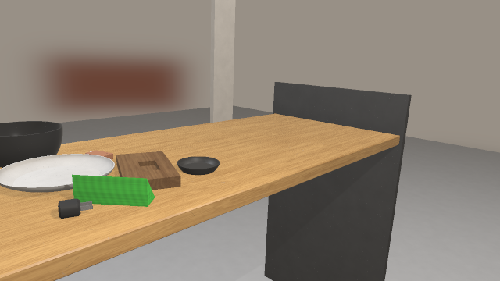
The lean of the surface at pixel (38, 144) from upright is 9°.
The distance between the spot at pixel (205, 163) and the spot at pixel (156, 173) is 14.0cm.
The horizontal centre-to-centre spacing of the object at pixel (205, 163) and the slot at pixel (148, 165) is 9.7cm.
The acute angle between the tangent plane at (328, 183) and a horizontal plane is 90°.
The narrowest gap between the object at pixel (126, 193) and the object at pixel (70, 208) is 2.1cm.
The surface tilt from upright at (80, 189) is 0°.
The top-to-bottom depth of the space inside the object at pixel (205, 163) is 1.2cm.
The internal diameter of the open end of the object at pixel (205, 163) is 8.1cm.
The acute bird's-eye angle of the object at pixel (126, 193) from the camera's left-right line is 2°.
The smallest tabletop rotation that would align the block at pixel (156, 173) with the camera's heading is 25°.
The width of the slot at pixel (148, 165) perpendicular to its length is 3.2cm.
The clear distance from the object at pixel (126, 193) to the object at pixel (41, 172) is 0.9cm.
